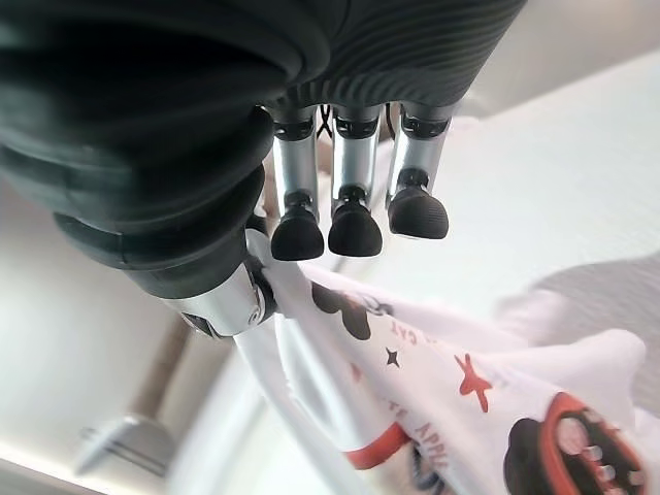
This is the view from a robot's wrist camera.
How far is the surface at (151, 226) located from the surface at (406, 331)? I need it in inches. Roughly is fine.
approx. 5 in

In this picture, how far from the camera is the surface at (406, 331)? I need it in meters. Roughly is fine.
approx. 0.15 m

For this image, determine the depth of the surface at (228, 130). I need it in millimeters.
approx. 63 mm

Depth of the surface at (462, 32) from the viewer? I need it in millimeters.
approx. 70 mm

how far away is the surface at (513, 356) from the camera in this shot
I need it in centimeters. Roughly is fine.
approx. 20 cm

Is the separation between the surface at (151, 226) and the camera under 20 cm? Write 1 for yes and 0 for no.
1

